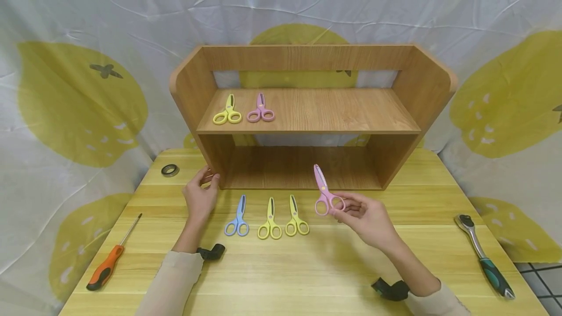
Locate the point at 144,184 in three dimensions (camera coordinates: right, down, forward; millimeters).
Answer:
(-449, 91, 655)

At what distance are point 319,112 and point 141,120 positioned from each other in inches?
21.63

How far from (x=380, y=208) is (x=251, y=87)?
469mm

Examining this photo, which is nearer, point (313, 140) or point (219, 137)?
point (219, 137)

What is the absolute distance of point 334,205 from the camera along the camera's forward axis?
0.428m

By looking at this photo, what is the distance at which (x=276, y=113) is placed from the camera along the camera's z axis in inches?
19.11

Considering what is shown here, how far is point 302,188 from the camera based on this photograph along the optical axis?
64.0 cm

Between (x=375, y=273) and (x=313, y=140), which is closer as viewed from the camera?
(x=375, y=273)

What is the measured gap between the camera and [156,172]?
693 millimetres

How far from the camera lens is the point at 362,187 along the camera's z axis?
0.628 m

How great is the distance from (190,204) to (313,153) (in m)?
0.429

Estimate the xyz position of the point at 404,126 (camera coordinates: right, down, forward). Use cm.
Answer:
(25.6, -7.8, 45.0)

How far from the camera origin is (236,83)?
587mm

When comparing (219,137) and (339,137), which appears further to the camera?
(339,137)

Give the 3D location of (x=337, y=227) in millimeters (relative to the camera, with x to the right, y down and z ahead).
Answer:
(136, 205, 554)

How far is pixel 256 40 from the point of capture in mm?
477

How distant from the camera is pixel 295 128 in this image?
44.7cm

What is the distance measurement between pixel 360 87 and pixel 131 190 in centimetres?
75.6

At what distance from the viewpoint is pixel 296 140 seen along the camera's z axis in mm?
739

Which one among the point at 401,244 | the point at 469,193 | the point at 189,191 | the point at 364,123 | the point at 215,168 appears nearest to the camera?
the point at 401,244

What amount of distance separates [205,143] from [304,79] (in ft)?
1.029

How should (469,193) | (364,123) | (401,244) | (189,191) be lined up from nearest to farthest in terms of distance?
(401,244), (364,123), (189,191), (469,193)

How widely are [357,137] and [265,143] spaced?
323 mm
